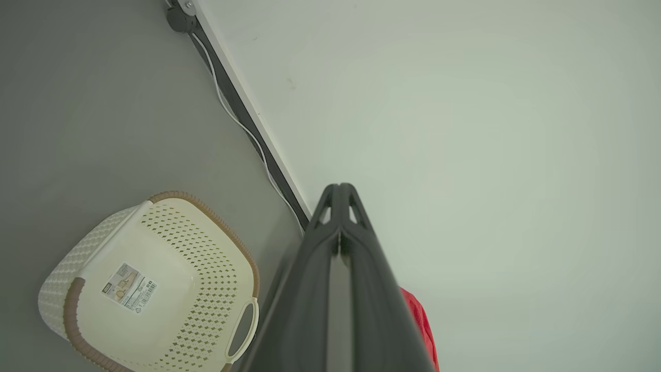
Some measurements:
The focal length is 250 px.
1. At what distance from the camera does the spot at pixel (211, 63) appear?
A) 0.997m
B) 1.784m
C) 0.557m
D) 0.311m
C)
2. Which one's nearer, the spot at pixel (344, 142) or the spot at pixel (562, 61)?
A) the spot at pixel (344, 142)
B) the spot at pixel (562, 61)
B)
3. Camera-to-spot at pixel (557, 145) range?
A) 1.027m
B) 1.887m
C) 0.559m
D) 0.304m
C)
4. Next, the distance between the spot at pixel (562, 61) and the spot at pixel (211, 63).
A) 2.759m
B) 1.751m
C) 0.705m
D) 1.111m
C)
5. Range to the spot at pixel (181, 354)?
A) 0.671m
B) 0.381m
B)
